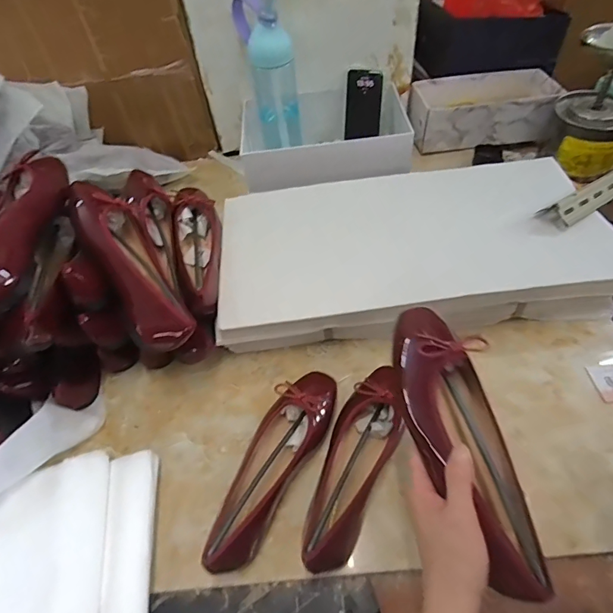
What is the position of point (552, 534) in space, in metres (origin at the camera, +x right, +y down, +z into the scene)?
(0.257, 0.238, 0.433)

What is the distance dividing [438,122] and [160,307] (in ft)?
2.075

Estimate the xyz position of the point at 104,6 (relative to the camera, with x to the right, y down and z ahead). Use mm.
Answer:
(-348, -516, 714)

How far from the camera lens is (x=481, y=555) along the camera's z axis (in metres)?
0.302

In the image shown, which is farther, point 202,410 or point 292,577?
point 202,410

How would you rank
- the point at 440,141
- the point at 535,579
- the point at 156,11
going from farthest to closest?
the point at 440,141
the point at 156,11
the point at 535,579

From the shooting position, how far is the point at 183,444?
20.47 inches

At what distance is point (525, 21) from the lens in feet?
2.643

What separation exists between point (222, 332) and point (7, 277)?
0.795 ft

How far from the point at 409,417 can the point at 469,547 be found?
0.367 ft

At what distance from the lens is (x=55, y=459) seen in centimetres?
51.9

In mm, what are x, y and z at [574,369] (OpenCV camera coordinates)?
(347, 82, 537)

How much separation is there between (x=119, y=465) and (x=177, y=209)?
1.147 ft

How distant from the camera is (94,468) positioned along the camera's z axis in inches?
18.46

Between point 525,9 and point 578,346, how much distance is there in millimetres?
664

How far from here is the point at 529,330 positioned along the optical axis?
577 mm

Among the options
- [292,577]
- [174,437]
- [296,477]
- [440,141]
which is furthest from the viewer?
[440,141]

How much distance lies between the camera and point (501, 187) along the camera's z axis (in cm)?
64.9

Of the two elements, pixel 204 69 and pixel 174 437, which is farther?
pixel 204 69

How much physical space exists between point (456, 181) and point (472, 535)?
54.7 cm

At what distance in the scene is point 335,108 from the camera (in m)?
0.827

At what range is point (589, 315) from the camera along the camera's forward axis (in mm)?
583

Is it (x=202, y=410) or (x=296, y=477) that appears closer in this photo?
(x=296, y=477)
